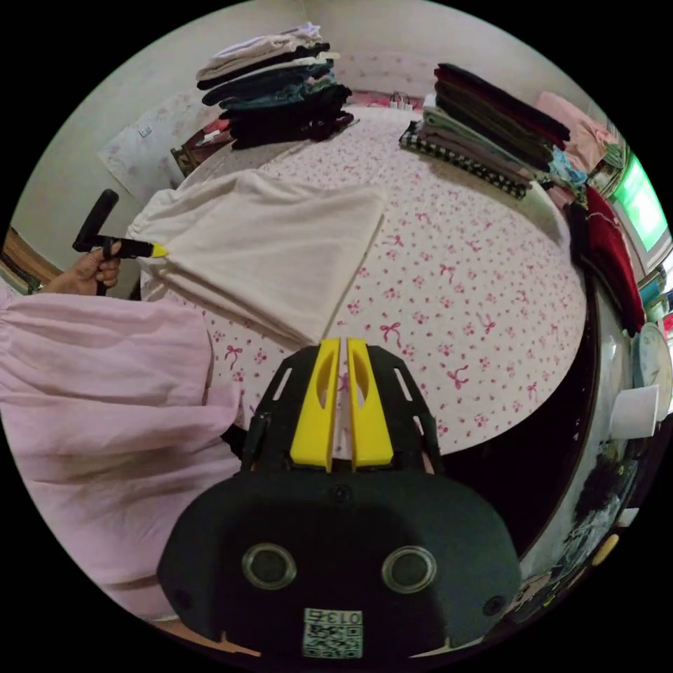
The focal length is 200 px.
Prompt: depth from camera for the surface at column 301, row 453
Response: Close to 2.4 inches.

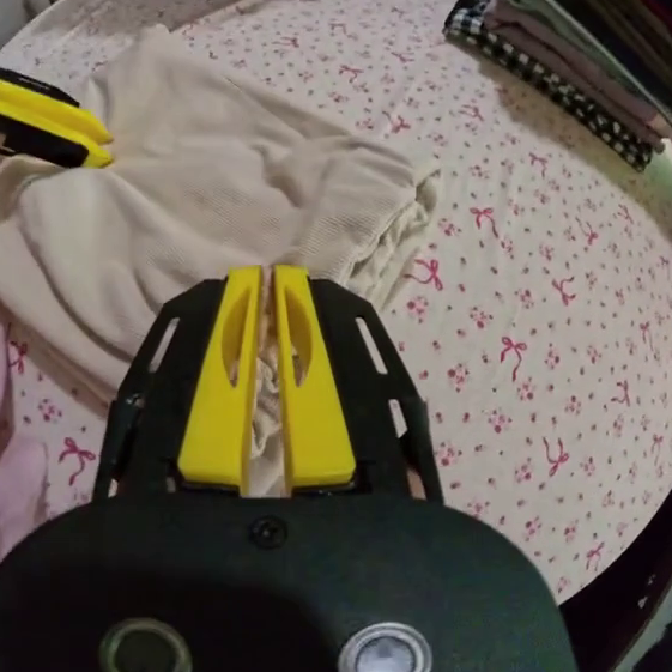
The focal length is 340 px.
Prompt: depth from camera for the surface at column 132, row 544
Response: Close to 1.7 inches.

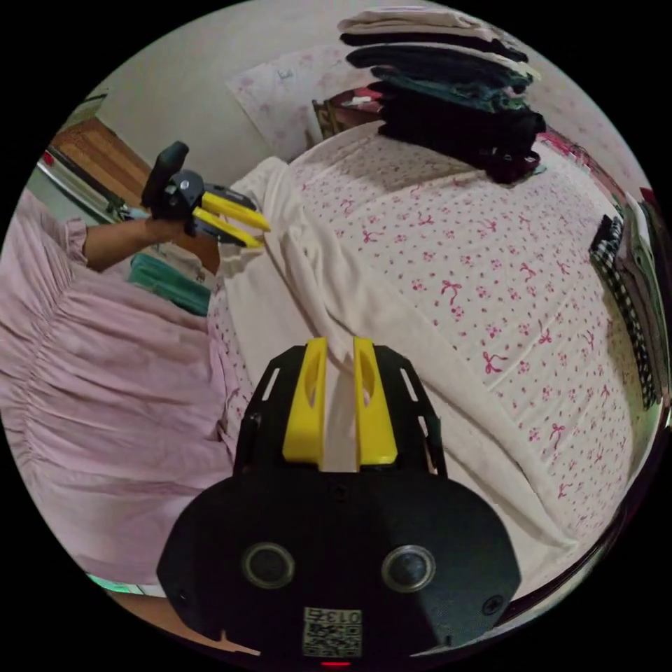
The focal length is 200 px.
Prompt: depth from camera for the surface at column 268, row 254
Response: Close to 12.5 inches.

